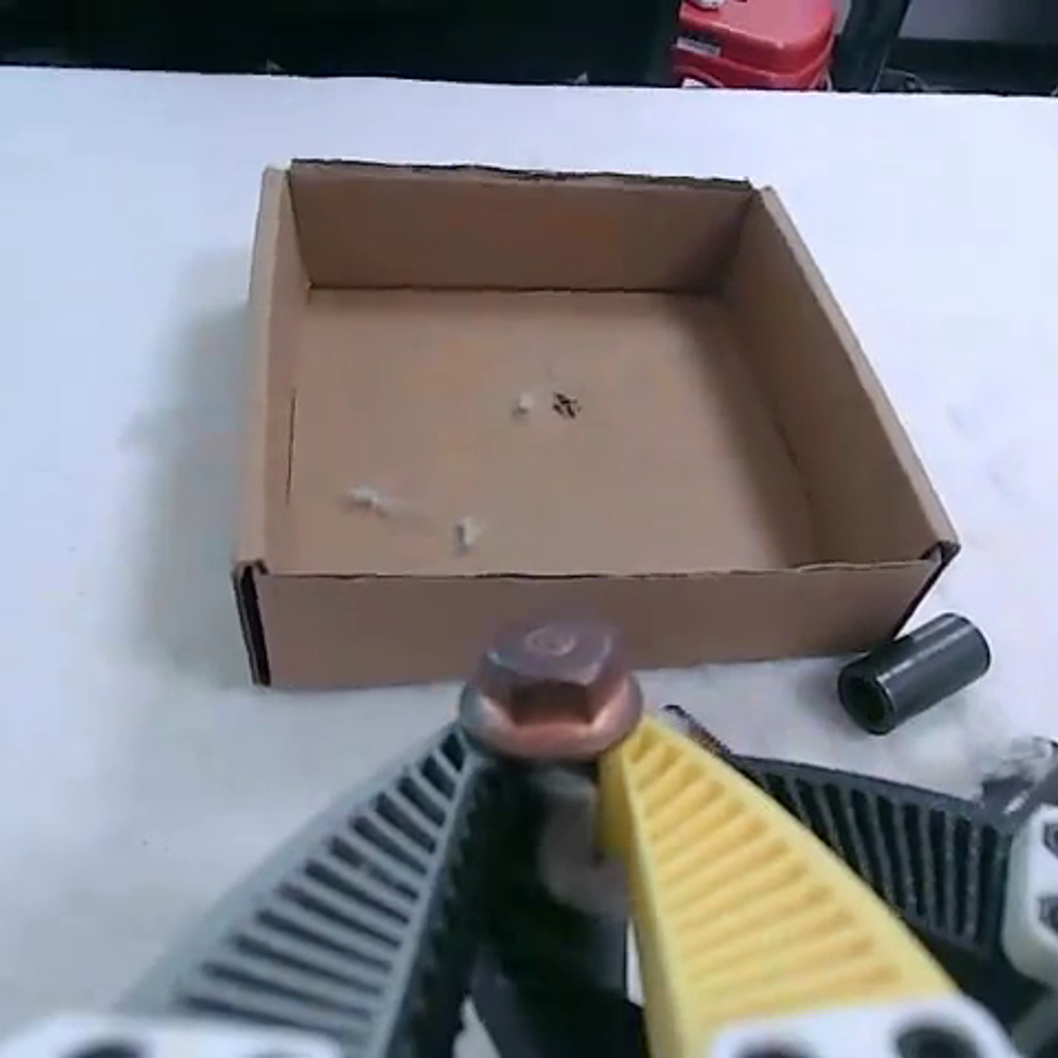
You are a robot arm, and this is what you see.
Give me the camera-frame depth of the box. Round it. Roughly 11 inches.
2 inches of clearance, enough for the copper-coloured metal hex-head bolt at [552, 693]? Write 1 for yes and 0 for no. 1
